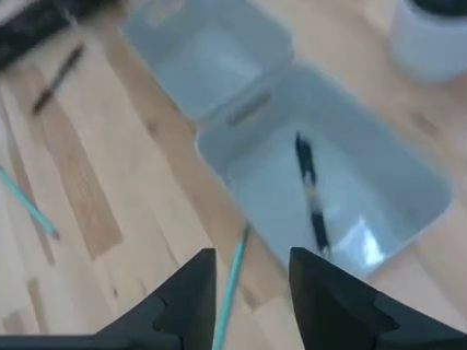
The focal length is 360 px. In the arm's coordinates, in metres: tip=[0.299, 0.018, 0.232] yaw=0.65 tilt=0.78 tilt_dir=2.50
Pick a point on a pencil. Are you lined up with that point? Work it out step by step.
Pencil: pixel (36, 213)
Spot straight below the gripper: (299, 316)
Offset right in the picture ≈ -0.322 m
Offset up in the picture ≈ 0.129 m
Picture right, in the arm's axes = (cos(yaw), sin(yaw)) = (cos(0.65), sin(0.65)) = (0.796, 0.605)
Picture up, in the arm's axes = (-sin(yaw), cos(yaw)) = (-0.605, 0.796)
Move = offset right * picture right + offset up * picture up = -0.322 * (0.796, 0.605) + 0.129 * (-0.605, 0.796) = (-0.334, -0.092) m
New position = tip + move = (0.299, 0.018) + (-0.334, -0.092) = (-0.035, -0.074) m
Distance to move = sqrt((-0.334)^2 + (-0.092)^2) = 0.346 m
Lined up (within 0.02 m)? 0.346 >= 0.02, so no
